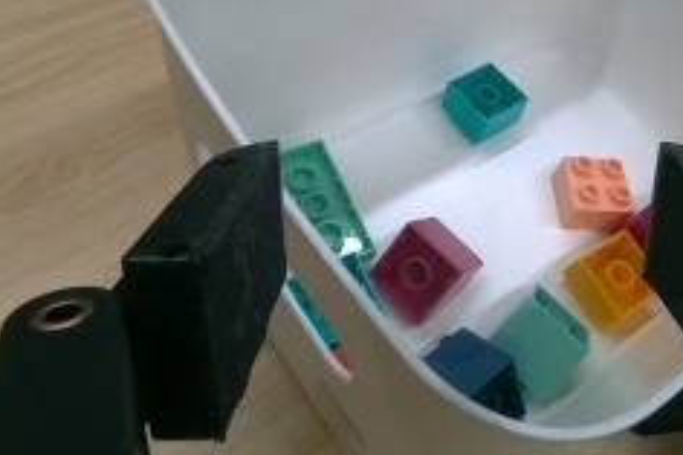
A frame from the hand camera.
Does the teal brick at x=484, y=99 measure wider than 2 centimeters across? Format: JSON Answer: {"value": true}
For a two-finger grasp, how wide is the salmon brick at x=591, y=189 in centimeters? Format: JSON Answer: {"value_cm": 3.7}
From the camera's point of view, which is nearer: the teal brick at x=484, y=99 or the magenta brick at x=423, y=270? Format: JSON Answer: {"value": "magenta brick"}
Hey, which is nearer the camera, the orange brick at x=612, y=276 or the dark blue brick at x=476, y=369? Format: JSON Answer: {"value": "dark blue brick"}
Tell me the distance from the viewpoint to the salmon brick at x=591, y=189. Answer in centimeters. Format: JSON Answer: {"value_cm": 30.4}
